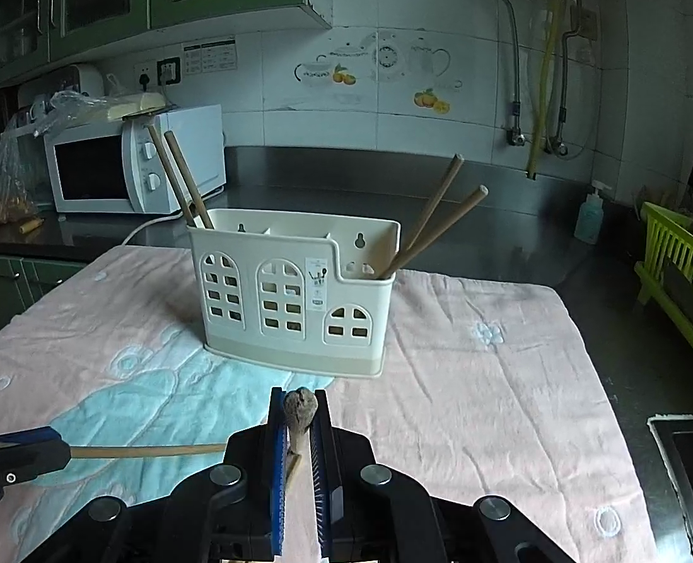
1. Work out how far pixel (x=562, y=475) is from the camera's viewpoint. Report lengths in cm. Leave out the unit.
27.1
2. How far are pixel (x=502, y=271) and pixel (x=255, y=335) from each other? Report lengths in cm. Leave out the unit.
47.9
3. Which object, pixel (x=260, y=383) or pixel (x=108, y=36), has more distance to the camera?
pixel (x=108, y=36)
4. Camera-to-pixel (x=255, y=335) range? Report lengths in cm. Leave out the unit.
37.6
5. What depth would a depth sensor at the camera report for pixel (x=146, y=495)? Report lengths in cm. Leave out the unit.
23.6
6. Seen from the camera, which is farther off, pixel (x=502, y=271) or pixel (x=368, y=294)?
pixel (x=502, y=271)
